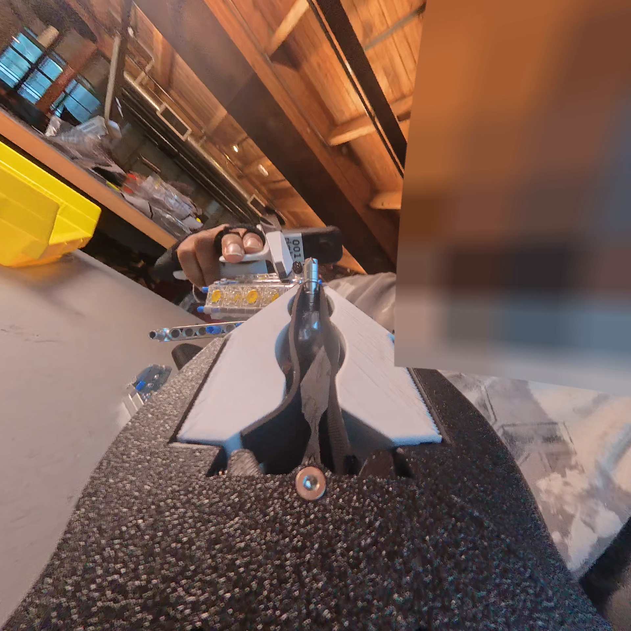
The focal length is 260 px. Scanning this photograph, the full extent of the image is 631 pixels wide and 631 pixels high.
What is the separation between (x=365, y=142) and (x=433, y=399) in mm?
4475

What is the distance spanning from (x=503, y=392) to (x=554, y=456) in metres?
0.06

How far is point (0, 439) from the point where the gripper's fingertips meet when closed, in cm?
21.4

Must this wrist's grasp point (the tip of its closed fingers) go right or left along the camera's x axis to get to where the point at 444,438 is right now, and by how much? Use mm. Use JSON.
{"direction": "right", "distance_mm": 32}

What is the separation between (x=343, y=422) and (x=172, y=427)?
43 mm

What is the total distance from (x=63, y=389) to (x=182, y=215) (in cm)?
60.5

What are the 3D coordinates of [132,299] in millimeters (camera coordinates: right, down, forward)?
(-356, -30, 516)

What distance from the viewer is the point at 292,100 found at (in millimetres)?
3493

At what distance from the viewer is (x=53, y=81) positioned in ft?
13.25

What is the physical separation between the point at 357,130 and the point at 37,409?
395.9 centimetres

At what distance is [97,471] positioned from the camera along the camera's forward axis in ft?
0.21

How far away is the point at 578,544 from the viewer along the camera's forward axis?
18.3cm

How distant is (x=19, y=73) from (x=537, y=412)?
6759mm

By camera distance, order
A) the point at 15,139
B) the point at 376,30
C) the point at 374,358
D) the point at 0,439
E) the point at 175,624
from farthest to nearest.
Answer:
the point at 376,30 > the point at 15,139 > the point at 0,439 > the point at 374,358 > the point at 175,624

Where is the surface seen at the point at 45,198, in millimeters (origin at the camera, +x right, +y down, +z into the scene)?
(-315, -137, 310)

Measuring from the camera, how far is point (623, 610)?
167mm

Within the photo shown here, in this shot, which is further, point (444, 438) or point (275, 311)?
point (275, 311)

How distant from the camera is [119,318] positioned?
0.41 m

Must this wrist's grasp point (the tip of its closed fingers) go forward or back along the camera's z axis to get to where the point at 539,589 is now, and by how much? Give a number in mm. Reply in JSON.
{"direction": "back", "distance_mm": 113}

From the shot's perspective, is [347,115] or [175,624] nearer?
[175,624]

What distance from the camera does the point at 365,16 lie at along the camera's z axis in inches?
95.94

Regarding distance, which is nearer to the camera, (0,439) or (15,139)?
(0,439)

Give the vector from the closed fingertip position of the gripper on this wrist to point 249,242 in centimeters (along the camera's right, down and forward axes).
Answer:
(-5.6, -4.8, 7.4)

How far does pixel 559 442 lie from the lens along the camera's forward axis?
0.21 metres

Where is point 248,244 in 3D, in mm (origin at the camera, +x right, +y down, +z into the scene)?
(-57, -61, 226)

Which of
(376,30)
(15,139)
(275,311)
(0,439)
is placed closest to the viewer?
(275,311)

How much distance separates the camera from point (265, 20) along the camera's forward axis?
309.1 centimetres
